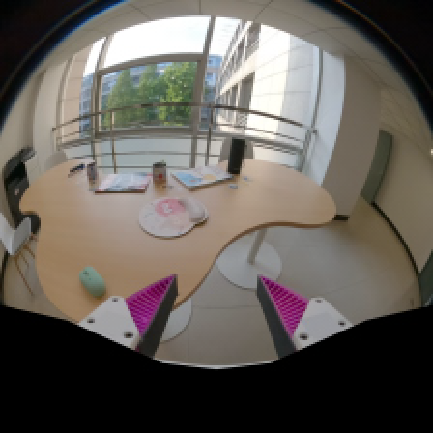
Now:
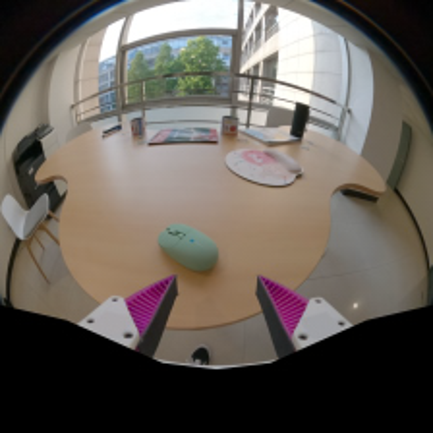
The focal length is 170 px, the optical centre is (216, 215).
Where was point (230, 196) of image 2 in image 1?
[129, 247]
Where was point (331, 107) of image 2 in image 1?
[296, 130]
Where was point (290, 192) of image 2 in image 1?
[180, 242]
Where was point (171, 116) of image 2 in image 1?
[137, 147]
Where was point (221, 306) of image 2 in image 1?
hidden
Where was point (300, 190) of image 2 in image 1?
[192, 239]
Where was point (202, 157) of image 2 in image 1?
[125, 209]
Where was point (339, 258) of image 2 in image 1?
[293, 284]
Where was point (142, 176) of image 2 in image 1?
[82, 226]
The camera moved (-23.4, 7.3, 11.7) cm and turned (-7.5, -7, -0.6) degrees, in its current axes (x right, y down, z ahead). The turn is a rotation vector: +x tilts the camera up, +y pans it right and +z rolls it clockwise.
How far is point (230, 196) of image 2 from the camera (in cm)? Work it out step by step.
Same point in image 1: (129, 247)
Lens distortion: too large to triangulate
Estimated depth ~ 36.9 cm
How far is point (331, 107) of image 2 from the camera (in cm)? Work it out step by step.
Same point in image 1: (296, 130)
Lens distortion: too large to triangulate
Estimated depth ~ 148.9 cm
